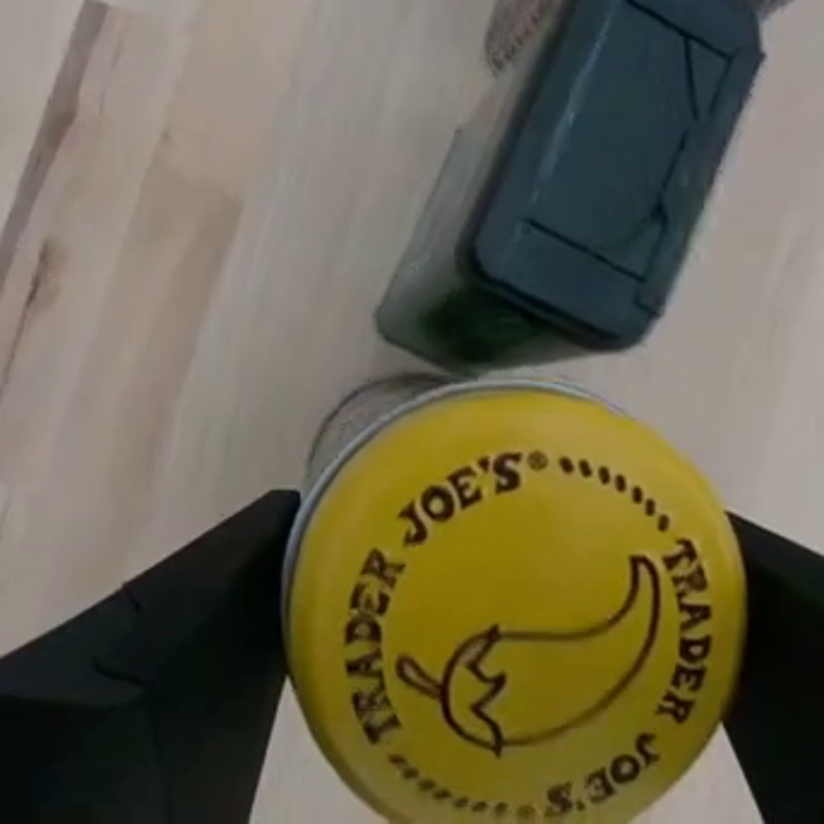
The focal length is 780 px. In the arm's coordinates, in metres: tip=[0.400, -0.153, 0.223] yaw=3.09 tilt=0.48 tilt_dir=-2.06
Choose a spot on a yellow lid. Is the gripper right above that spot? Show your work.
Yellow lid: at (520, 584)
Spot straight below the gripper: (496, 530)
Error right in the image ≈ -0.007 m (measured in the arm's xy plane; from this camera angle, the point appears right of the landing spot)
Error up in the image ≈ -0.003 m
Image right, in the arm's axes = (cos(yaw), sin(yaw)) = (cos(3.09), sin(3.09)) = (-0.999, 0.052)
Image up, in the arm's axes = (-sin(yaw), cos(yaw)) = (-0.052, -0.999)
Move = error right × image right + error up × image up = -0.007 × (-0.999, 0.052) + (-0.003) × (-0.052, -0.999) = (0.007, 0.003) m
Target = tip + move = (0.400, -0.153) + (0.007, 0.003) = (0.407, -0.150) m
Length of the move = √(0.007² + 0.003²) = 0.008 m
Lined up (within 0.02 m)? 0.008 < 0.02, so yes
